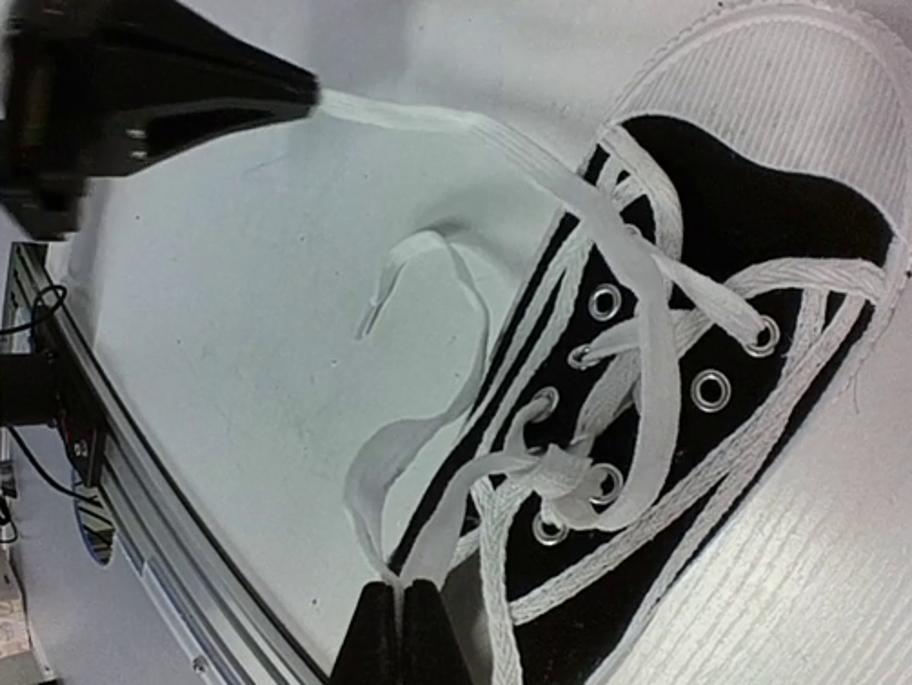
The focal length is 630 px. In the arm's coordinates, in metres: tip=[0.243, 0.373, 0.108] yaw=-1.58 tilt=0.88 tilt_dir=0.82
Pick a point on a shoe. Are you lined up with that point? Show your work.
Shoe: at (713, 289)
Going straight down, the gripper lands at: (542, 538)
Gap right in the picture: about 0.033 m
Gap up in the picture: about 0.052 m
Picture right, in the arm's axes = (cos(yaw), sin(yaw)) = (cos(-1.58), sin(-1.58)) = (-0.009, -1.000)
Picture up, in the arm's axes = (-sin(yaw), cos(yaw)) = (1.000, -0.009)
Move = gap right * picture right + gap up * picture up = 0.033 * (-0.009, -1.000) + 0.052 * (1.000, -0.009) = (0.052, -0.033) m
New position = tip + move = (0.243, 0.373) + (0.052, -0.033) = (0.295, 0.340) m
Length of the move = sqrt(0.052^2 + (-0.033)^2) = 0.062 m
Lined up (within 0.02 m)? 0.062 >= 0.02, so no
